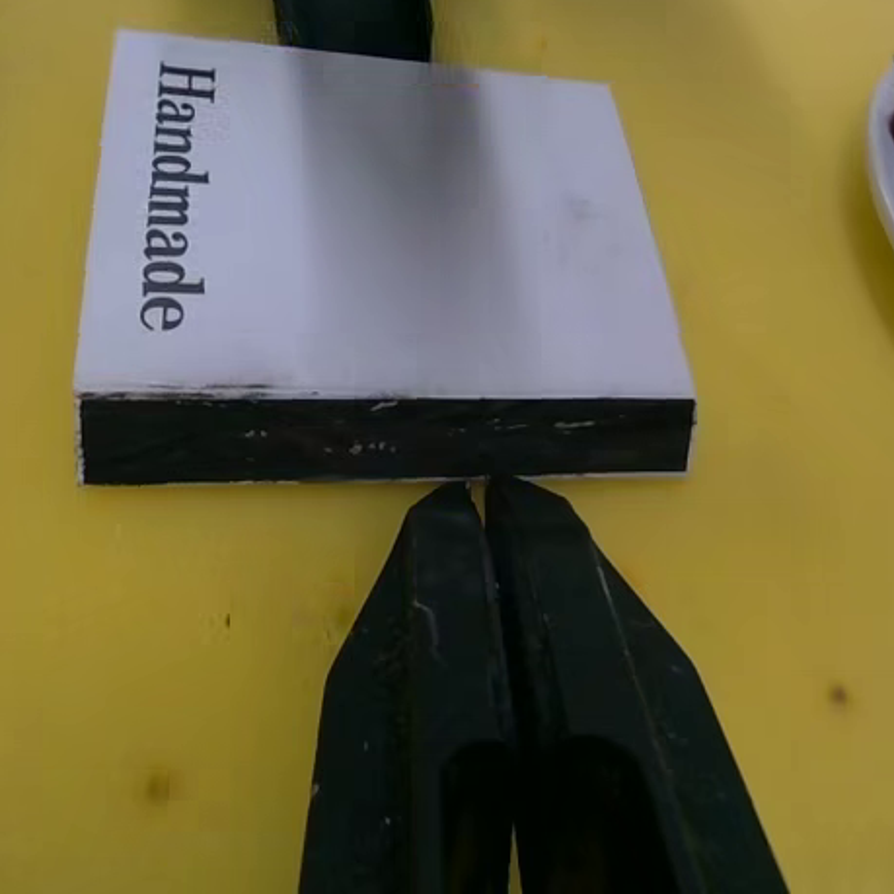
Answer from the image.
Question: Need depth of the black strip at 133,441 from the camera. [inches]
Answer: Roughly 3.6 inches.

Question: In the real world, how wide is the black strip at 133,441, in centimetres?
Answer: Around 1.0 centimetres across.

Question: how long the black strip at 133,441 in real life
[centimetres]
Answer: Roughly 8.0 centimetres at its longest.

